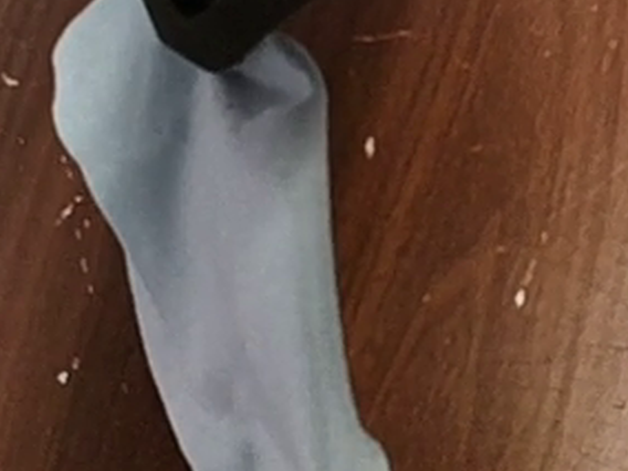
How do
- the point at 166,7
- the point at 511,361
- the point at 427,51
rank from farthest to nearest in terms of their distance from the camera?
the point at 427,51, the point at 511,361, the point at 166,7

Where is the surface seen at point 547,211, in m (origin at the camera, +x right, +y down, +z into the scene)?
(0.057, -0.006, 0.177)

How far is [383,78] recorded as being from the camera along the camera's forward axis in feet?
0.644

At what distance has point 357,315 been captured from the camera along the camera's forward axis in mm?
184

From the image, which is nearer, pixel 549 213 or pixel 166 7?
pixel 166 7

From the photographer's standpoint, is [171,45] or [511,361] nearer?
[171,45]

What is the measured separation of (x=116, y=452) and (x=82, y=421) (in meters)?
0.014

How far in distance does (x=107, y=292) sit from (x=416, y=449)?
9.6cm

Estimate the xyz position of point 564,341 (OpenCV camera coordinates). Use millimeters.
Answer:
(59, 26, 169)

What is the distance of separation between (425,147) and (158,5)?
0.089 m

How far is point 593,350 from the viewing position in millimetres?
167

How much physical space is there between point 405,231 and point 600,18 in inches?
3.06

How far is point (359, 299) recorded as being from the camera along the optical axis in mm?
185

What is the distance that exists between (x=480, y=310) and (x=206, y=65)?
0.090 metres

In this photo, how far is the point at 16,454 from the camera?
20.3cm

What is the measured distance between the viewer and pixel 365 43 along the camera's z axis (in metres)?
0.200

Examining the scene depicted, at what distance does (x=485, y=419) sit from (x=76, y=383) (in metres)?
0.112

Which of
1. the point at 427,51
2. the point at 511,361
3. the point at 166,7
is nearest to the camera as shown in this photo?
the point at 166,7

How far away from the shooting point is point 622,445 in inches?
6.32

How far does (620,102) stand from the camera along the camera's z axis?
0.177 meters

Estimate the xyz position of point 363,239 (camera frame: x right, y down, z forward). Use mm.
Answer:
(13, 1, 188)

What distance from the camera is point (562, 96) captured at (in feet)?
0.597

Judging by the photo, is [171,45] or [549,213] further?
[549,213]
